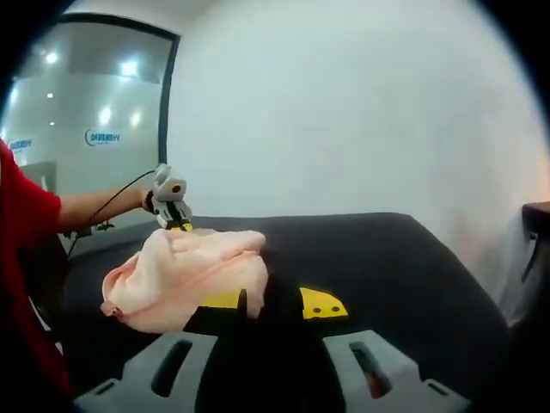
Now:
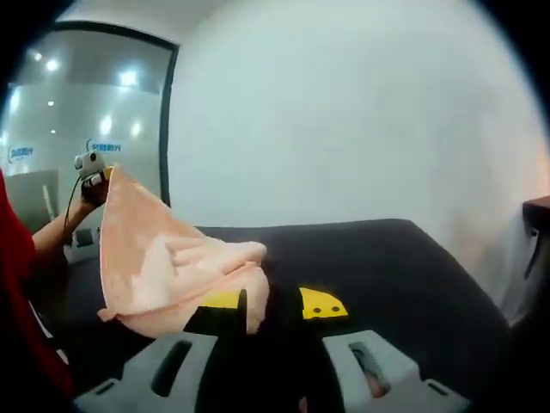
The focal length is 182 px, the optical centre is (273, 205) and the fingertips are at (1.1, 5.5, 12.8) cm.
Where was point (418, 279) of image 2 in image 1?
[417, 274]
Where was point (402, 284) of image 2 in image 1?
[402, 279]
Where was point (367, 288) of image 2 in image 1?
[365, 282]
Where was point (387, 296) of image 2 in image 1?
[385, 291]
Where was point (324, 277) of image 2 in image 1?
[324, 268]
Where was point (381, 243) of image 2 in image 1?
[381, 237]
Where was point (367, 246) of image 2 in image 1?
[366, 239]
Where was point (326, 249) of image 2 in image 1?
[324, 240]
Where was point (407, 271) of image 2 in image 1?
[407, 266]
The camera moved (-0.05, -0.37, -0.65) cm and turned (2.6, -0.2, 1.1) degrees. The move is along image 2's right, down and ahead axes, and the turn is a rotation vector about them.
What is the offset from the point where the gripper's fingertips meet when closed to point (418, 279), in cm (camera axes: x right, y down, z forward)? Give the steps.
In image 1: (417, 274)
Lens distortion: too large to triangulate
Depth by eye ≈ 14.7 cm
Right of the camera ≈ 16.6 cm
Down from the camera ≈ 8.4 cm
From the fingertips = (right, down, depth) - fingertips = (16.6, 8.4, 14.7) - (1.1, 5.5, 12.8) = (15.5, 2.9, 1.9) cm
Would the fingertips close on that exact spot? no
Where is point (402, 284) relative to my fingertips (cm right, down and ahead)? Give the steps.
In image 1: (402, 279)
Lens distortion: too large to triangulate
Depth by eye ≈ 14.9 cm
Right of the camera ≈ 14.1 cm
Down from the camera ≈ 8.6 cm
From the fingertips = (right, down, depth) - fingertips = (14.1, 8.6, 14.9) - (1.1, 5.5, 12.8) = (13.0, 3.1, 2.1) cm
Would the fingertips close on that exact spot? no
